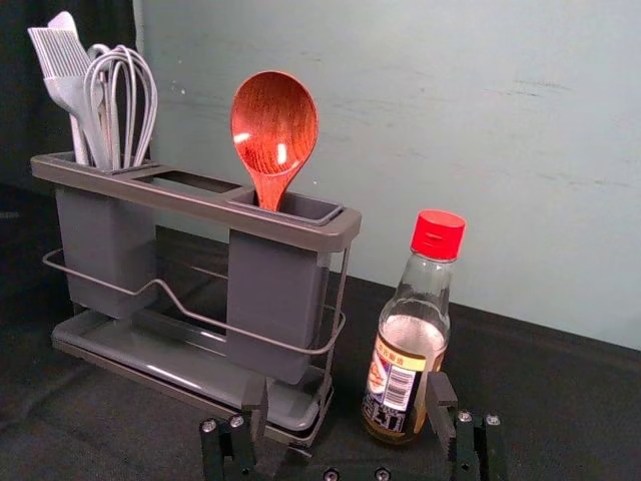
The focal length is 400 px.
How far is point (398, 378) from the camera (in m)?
0.259
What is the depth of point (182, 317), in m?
0.405
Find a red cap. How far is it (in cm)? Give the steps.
Location: (439, 229)
Edges: (414, 229), (461, 240)
Span in pixels = √((461 - 414)² + (240 - 229)²) = 48 px
Real span ≈ 2.8 cm
Depth = focal length · real span / span in pixels = 400 · 2.8 / 48 = 23.3 cm
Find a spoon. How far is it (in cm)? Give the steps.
Location: (274, 120)
Edges: (233, 140), (315, 140)
Span in pixels = 315 - 233 = 82 px
Real span ≈ 5.5 cm
Depth = focal length · real span / span in pixels = 400 · 5.5 / 82 = 26.8 cm
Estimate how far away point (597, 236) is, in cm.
69.8
